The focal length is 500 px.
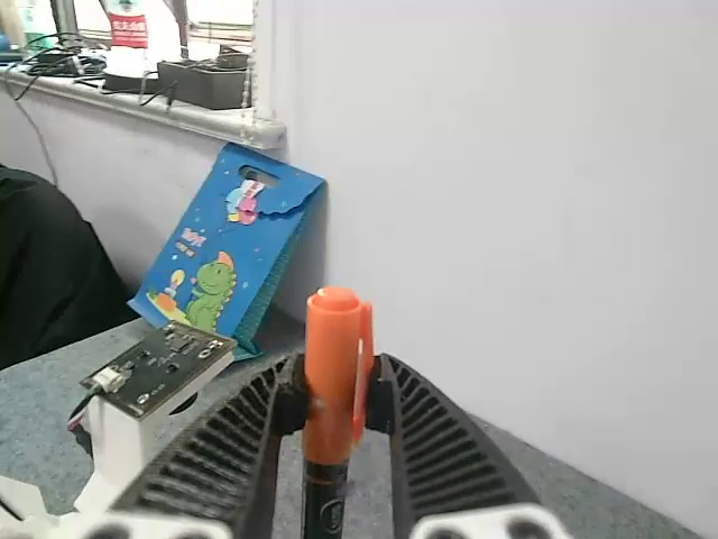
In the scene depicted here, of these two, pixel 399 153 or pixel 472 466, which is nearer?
pixel 472 466

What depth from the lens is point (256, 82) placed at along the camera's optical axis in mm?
614

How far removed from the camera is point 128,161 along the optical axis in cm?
84.9

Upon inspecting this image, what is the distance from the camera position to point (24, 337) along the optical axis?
2.368ft

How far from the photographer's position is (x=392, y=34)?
0.500 m

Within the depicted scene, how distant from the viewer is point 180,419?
0.523m

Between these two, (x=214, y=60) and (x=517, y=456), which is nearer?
(x=517, y=456)

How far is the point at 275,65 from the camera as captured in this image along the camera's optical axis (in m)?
0.603

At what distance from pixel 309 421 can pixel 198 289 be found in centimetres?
54.5

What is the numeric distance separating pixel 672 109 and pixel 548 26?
0.118 metres

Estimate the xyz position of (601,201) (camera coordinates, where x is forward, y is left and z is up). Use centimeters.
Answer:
(41.9, -19.1, 5.7)

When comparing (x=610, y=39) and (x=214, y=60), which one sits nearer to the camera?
(x=610, y=39)

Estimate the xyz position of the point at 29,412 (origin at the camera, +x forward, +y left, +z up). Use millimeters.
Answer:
(519, 349, -146)

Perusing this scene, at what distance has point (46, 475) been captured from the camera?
17.80 inches

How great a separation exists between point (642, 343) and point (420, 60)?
0.325m

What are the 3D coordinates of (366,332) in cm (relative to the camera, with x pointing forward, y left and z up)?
(11.8, 0.1, -1.5)

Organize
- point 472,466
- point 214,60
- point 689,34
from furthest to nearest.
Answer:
point 214,60
point 689,34
point 472,466

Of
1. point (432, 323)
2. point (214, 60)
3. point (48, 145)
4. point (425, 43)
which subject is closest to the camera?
point (425, 43)

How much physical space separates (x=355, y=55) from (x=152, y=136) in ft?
1.346

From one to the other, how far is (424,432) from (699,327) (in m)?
0.390

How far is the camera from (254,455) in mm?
88

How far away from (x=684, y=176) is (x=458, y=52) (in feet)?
0.716

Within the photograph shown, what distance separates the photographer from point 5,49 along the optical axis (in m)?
1.053
